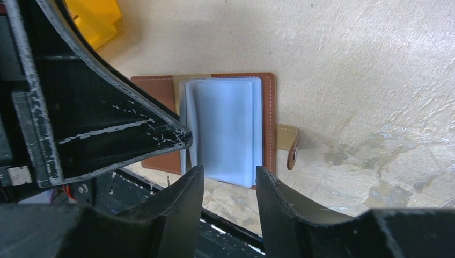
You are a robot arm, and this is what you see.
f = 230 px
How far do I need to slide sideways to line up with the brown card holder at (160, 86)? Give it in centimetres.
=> left by 7.2
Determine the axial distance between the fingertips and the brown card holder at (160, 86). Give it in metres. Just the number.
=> 0.117
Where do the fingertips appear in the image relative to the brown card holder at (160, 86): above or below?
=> below
